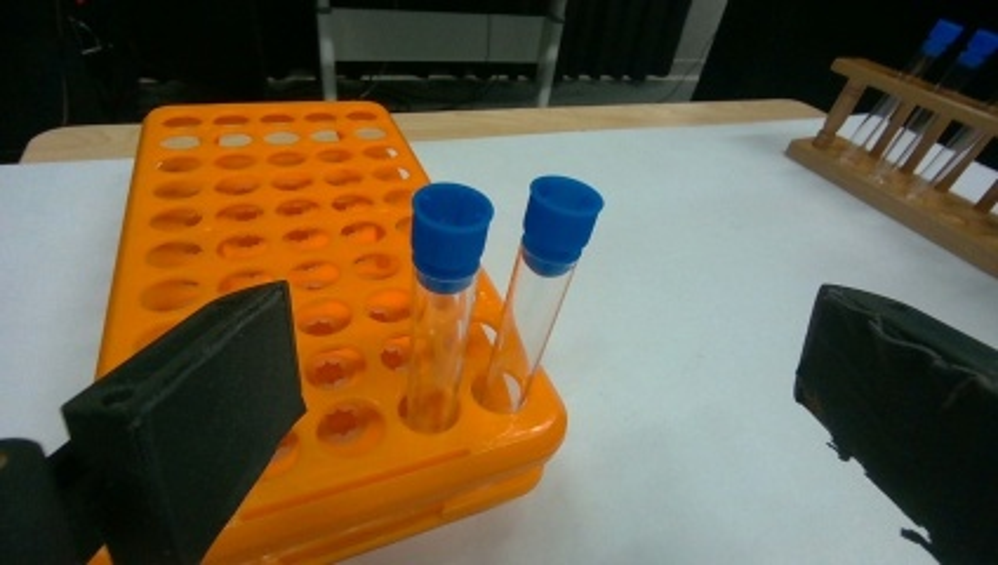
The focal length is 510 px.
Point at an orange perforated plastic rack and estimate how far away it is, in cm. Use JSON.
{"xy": [276, 184], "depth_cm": 23.2}
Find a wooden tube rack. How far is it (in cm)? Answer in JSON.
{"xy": [954, 220], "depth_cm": 37.2}
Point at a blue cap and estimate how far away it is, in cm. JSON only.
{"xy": [566, 201], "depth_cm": 11.2}
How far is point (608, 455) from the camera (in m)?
0.200
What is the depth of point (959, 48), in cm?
37.5
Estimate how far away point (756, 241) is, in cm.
34.0
